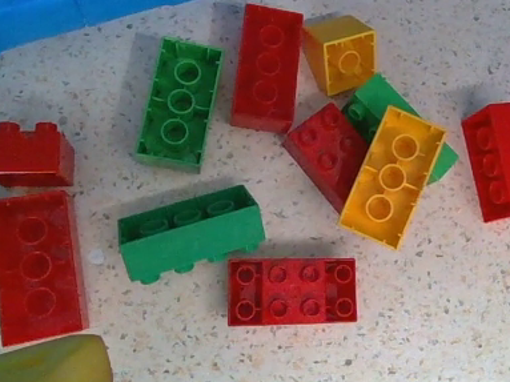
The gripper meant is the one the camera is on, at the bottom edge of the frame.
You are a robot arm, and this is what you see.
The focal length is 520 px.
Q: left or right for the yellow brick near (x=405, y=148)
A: It's right for the yellow brick near (x=405, y=148).
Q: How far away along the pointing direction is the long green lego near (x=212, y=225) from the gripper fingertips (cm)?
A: Something like 13 cm.
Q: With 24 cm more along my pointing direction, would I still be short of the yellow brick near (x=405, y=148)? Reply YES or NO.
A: NO
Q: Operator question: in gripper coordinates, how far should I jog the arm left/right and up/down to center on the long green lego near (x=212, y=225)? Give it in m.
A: You'd move 0.05 m to the left and 0.05 m down.
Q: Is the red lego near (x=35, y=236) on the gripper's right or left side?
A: It's left for the red lego near (x=35, y=236).
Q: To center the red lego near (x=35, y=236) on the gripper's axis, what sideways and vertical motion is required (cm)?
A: The alignment correction needed for the red lego near (x=35, y=236) in the gripper frame is 13 cm to the left and 6 cm down.
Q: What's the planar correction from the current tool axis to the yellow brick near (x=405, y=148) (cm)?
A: The sideways and vertical offset from the gripper's axis to the yellow brick near (x=405, y=148) is 4 cm to the right and 3 cm down.
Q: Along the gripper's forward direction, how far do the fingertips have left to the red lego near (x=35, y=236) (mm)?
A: The red lego near (x=35, y=236) is 123 mm ahead.
